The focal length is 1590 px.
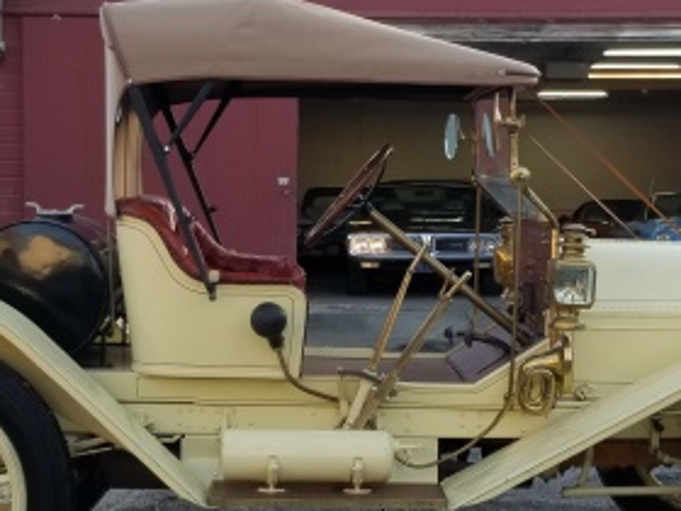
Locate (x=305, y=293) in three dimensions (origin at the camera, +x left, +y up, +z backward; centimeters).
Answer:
(12, -13, -529)

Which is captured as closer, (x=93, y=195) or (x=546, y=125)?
(x=93, y=195)

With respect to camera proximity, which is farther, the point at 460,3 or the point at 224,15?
the point at 460,3

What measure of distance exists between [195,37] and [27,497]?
1.55 meters

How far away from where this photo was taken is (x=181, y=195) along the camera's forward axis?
543 centimetres

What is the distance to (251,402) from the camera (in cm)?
522

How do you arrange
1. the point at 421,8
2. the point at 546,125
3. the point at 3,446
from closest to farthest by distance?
the point at 3,446 → the point at 421,8 → the point at 546,125

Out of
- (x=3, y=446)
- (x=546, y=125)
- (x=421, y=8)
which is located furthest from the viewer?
(x=546, y=125)

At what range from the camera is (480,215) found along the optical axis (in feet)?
18.3

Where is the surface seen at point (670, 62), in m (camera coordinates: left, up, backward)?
(-4.60, 2.70, -22.17)

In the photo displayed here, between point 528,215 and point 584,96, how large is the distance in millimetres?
22574

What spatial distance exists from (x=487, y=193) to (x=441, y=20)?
11.2 metres

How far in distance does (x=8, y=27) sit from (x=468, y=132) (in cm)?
1205

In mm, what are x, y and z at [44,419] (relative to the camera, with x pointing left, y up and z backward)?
(895, -498, -4801)

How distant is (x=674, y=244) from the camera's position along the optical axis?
578cm

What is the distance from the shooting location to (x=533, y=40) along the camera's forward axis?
1686 centimetres

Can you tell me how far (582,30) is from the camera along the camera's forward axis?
1665cm

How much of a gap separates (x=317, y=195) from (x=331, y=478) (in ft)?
62.8

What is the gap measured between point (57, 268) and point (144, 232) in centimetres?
37

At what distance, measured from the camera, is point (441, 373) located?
545 centimetres

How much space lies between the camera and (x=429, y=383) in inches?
208

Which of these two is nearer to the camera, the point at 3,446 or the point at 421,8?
the point at 3,446

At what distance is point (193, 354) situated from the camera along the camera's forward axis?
5.17 m
